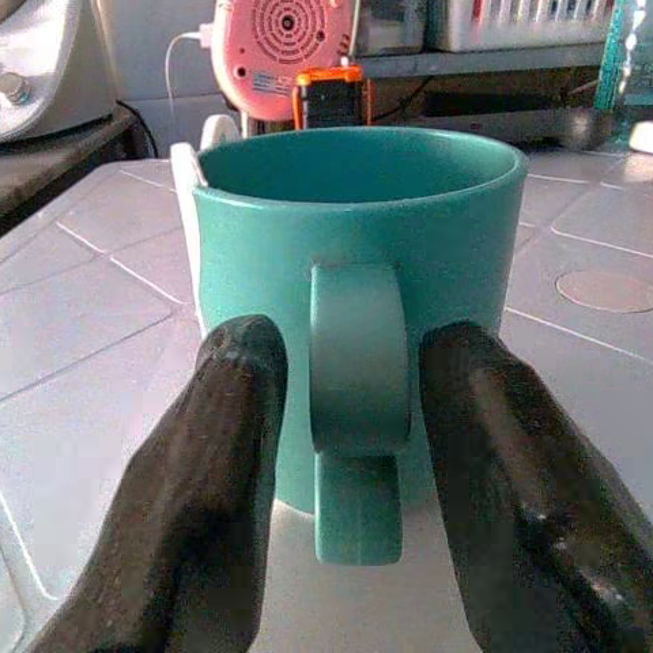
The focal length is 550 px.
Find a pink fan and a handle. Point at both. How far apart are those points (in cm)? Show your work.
Pink fan: pixel (265, 40), depth ≈ 51.1 cm
Handle: pixel (359, 391), depth ≈ 8.5 cm
Difference across the image ≈ 27.3 cm
Depth difference = 51.1 - 8.5 = 42.6 cm
Straight-line distance = sqrt(difference across the image^2 + depth difference^2) = sqrt(27.3^2 + 42.6^2) = 50.6 cm
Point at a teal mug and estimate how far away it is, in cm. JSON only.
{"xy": [369, 237], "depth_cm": 10.5}
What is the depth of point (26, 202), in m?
0.533
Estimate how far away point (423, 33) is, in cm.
58.1
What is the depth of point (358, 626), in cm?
12.3
